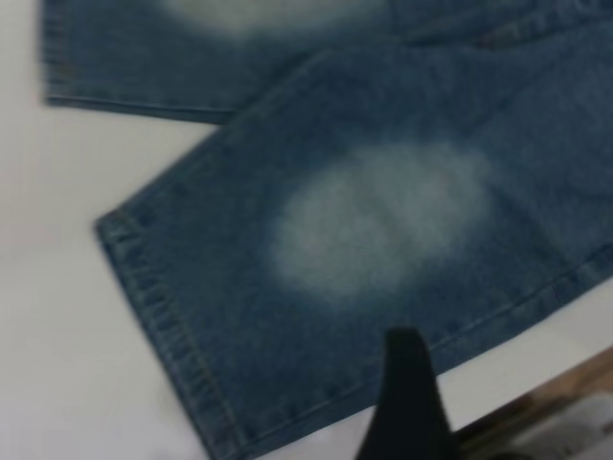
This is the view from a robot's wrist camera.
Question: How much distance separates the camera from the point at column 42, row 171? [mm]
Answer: approximately 381 millimetres

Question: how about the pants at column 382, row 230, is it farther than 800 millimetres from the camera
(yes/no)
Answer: no

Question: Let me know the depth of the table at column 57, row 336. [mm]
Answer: approximately 359 millimetres

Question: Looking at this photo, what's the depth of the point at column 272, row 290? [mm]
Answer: approximately 362 millimetres

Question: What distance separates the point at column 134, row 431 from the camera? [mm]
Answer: approximately 350 millimetres

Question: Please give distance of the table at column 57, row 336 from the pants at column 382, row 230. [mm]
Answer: approximately 210 millimetres

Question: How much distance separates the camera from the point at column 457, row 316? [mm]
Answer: approximately 367 millimetres

